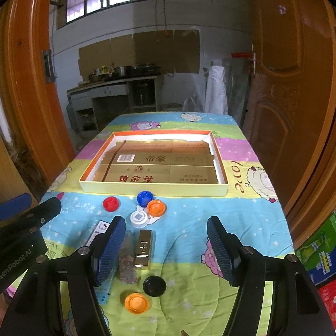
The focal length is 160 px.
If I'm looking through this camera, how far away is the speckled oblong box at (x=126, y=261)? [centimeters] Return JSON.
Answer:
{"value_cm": 18.3}
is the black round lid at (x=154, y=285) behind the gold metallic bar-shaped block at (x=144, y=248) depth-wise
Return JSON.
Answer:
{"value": false}
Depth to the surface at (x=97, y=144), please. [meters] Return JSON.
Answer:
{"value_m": 0.490}
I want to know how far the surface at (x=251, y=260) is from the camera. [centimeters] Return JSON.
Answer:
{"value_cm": 6.2}
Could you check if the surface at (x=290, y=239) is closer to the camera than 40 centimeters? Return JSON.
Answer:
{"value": true}
